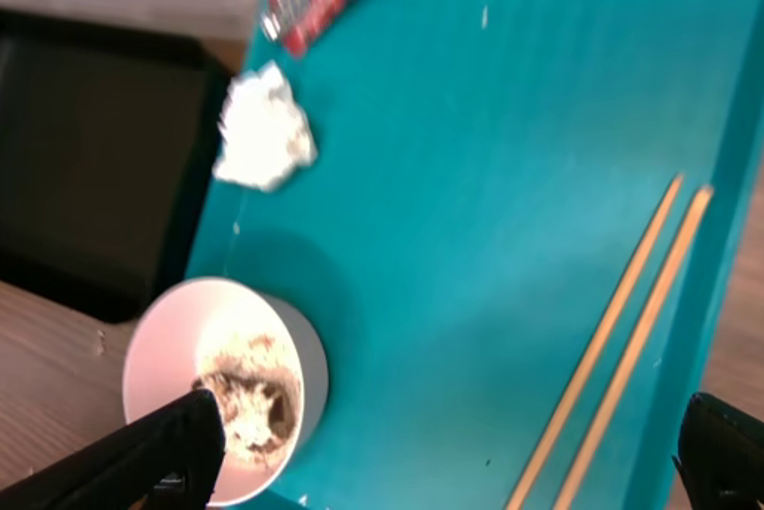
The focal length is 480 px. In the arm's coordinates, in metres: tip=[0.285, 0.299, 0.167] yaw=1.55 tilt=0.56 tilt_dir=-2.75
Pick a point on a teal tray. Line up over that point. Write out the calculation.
Teal tray: pixel (510, 126)
Going straight down, the gripper lands at: (529, 330)
Error right in the picture: about -0.009 m
Error up in the picture: about 0.115 m
Picture right, in the arm's axes = (cos(yaw), sin(yaw)) = (cos(1.55), sin(1.55)) = (0.021, 1.000)
Picture up, in the arm's axes = (-sin(yaw), cos(yaw)) = (-1.000, 0.021)
Move = error right * picture right + error up * picture up = -0.009 * (0.021, 1.000) + 0.115 * (-1.000, 0.021) = (-0.115, -0.007) m
Goal = tip + move = (0.285, 0.299) + (-0.115, -0.007) = (0.170, 0.292) m
Distance to move = sqrt((-0.115)^2 + (-0.007)^2) = 0.115 m
Lined up to begin with (within 0.02 m)? 0.115 >= 0.02, so no
